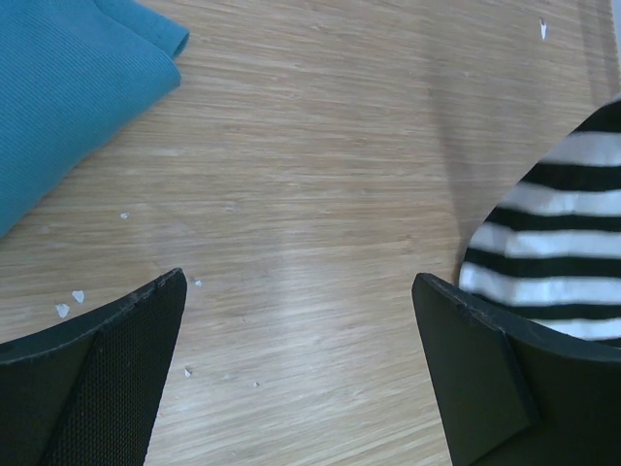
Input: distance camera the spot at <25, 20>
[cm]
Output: 17.7 cm
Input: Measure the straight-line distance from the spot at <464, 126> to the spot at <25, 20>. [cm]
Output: 33.0 cm
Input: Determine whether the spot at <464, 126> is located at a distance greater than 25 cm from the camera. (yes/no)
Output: Yes
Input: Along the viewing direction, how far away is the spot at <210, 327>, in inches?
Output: 9.5 in
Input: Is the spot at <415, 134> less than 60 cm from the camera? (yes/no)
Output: Yes
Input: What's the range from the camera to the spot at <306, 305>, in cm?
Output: 27.1 cm
